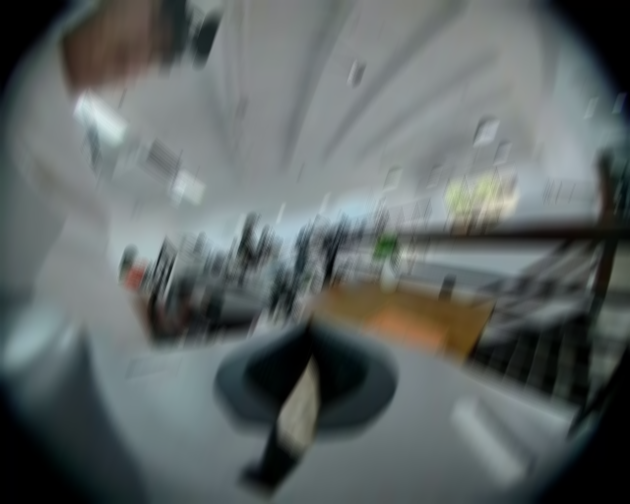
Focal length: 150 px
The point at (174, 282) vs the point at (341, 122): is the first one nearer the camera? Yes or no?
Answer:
Yes.
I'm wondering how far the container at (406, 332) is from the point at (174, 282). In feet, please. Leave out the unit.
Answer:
1.9
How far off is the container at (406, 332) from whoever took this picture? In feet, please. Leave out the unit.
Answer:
1.3
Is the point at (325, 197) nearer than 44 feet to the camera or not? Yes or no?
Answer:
Yes.
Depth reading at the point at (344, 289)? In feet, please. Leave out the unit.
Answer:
3.4
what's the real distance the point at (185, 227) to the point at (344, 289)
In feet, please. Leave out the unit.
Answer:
21.3
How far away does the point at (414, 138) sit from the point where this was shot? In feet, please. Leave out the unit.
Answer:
13.7
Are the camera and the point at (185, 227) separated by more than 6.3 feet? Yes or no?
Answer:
Yes.
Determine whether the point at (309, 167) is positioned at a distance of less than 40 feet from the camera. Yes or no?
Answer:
Yes.
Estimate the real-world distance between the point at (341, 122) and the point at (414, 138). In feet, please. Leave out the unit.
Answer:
10.4
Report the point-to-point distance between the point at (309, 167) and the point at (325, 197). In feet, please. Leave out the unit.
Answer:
4.4
